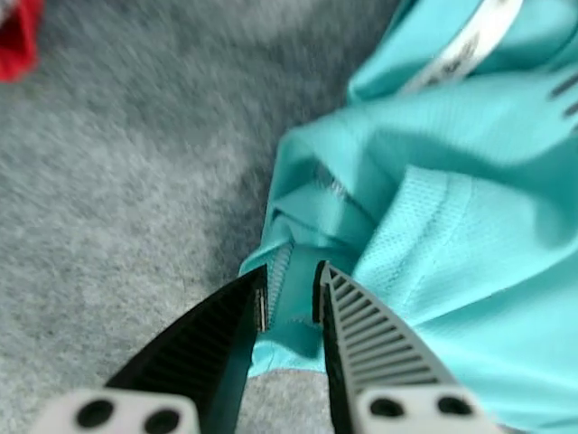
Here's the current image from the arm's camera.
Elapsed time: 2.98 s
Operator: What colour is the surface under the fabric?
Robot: The surface is grey.
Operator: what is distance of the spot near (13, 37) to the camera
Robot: about 11.6 centimetres
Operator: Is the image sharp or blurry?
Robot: Somewhat blurry.
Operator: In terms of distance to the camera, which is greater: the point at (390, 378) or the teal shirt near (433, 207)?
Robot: the teal shirt near (433, 207)
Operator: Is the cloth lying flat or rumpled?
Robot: The cloth is rumpled, with several folds.
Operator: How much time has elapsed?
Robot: 2.98 s
